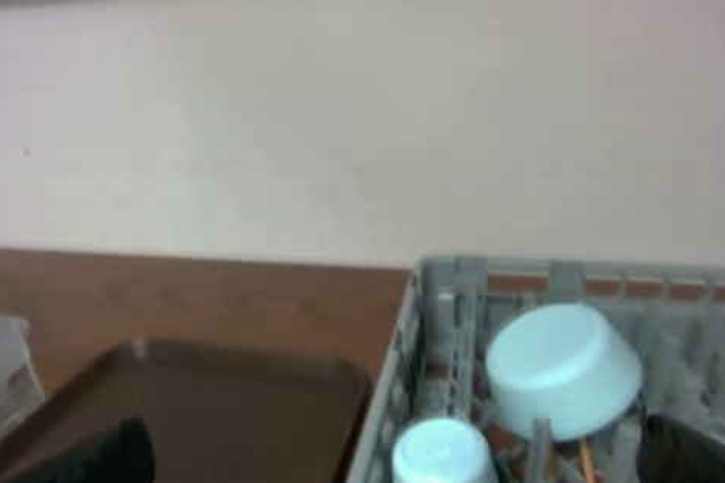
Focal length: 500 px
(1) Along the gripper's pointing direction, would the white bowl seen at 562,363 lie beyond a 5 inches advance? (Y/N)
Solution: Y
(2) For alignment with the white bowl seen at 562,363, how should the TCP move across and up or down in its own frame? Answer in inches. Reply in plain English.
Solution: The sideways and vertical offset from the gripper's axis to the white bowl seen at 562,363 is 4.8 inches to the right and 5.1 inches down.
